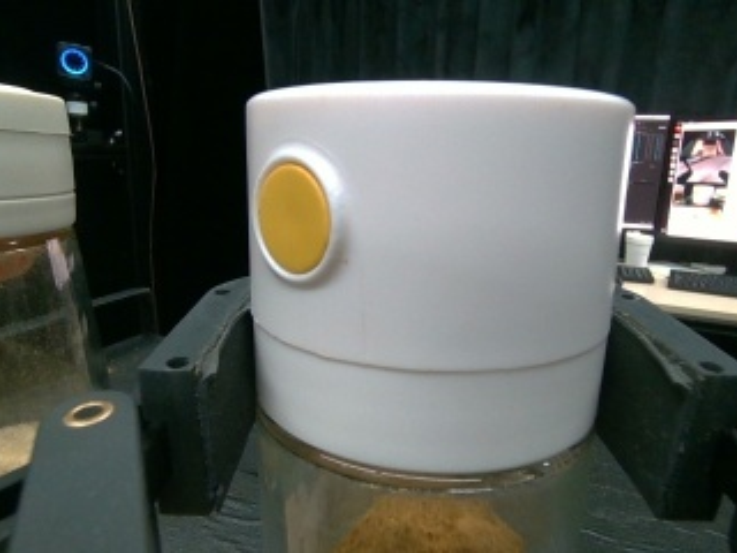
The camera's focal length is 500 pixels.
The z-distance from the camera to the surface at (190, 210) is 1.34 meters.
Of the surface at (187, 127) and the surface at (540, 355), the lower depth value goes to the surface at (540, 355).
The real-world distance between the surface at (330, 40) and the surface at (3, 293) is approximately 2.12 meters.
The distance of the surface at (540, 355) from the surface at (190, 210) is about 1.39 meters.
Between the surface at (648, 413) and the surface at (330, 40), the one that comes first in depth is the surface at (648, 413).
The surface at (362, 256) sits 0.06 meters from the camera.
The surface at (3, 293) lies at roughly 0.12 meters from the camera.
